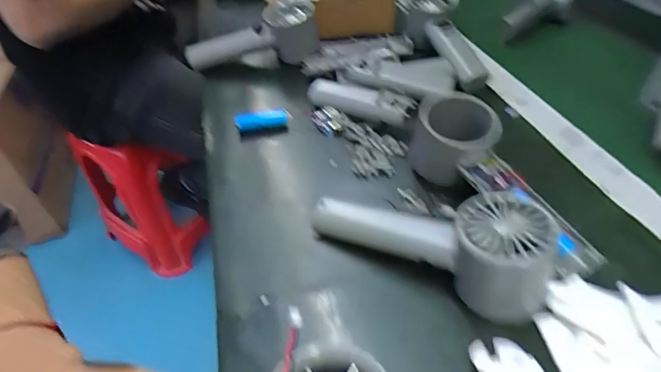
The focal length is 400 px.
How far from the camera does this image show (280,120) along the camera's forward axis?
1.324ft

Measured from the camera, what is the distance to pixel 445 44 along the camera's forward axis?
0.46 meters

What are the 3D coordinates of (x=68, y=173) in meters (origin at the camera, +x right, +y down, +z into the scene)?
(-0.941, -0.045, 1.457)

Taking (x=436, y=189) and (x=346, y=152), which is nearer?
(x=436, y=189)

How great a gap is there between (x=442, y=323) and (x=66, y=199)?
62.29 inches

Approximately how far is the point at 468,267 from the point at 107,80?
861 millimetres

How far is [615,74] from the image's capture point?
63.2 cm

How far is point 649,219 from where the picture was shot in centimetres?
30.6

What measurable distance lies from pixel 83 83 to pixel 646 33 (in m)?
0.99

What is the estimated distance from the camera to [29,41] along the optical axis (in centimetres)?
65.9

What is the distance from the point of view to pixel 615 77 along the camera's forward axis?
63.8 cm

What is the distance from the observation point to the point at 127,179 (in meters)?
1.01

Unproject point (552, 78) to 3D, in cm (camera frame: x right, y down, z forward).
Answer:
(36.2, -17.6, 66.0)

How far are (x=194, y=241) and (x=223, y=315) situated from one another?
38.99 inches

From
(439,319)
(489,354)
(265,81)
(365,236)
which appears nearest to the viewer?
(489,354)

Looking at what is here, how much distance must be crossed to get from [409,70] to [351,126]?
95 mm

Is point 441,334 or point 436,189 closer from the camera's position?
point 441,334

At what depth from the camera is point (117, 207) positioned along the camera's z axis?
1.17 meters

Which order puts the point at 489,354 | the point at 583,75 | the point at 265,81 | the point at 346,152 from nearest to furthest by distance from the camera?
the point at 489,354 → the point at 346,152 → the point at 265,81 → the point at 583,75

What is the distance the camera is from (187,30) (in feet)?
3.13

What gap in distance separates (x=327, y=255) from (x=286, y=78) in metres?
0.27

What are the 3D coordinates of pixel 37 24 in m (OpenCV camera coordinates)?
(-0.470, -0.259, 0.651)

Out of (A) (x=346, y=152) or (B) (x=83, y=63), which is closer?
(A) (x=346, y=152)
